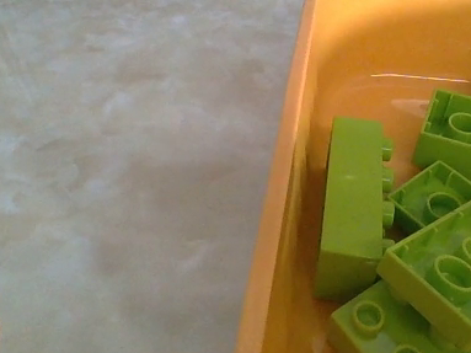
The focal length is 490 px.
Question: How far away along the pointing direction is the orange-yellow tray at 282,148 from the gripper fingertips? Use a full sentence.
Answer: The remaining forward travel before the fingers are even with the orange-yellow tray at 282,148 is 2.2 in.

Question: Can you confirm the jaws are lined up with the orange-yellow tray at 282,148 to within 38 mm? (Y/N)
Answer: Y

